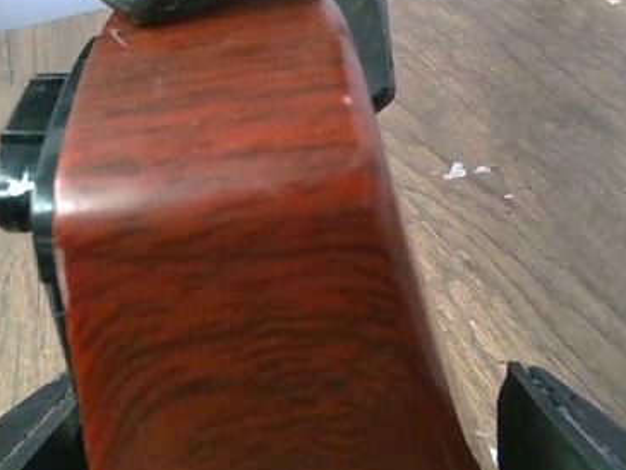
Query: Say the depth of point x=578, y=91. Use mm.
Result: 409 mm
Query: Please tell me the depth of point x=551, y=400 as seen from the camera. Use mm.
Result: 82 mm
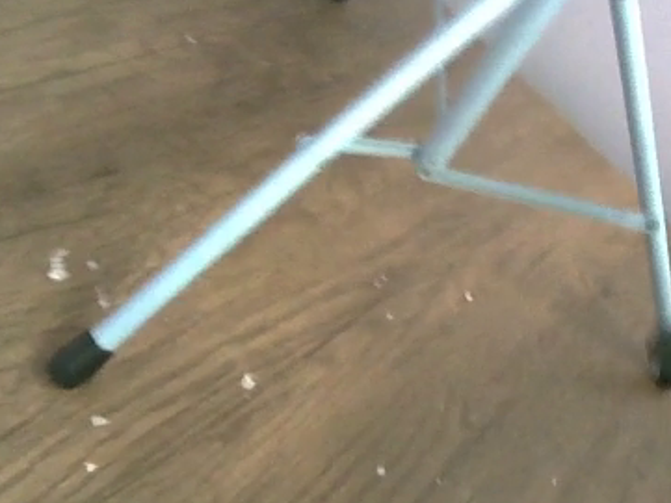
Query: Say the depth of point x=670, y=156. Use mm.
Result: 698 mm
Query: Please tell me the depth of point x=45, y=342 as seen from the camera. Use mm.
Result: 362 mm
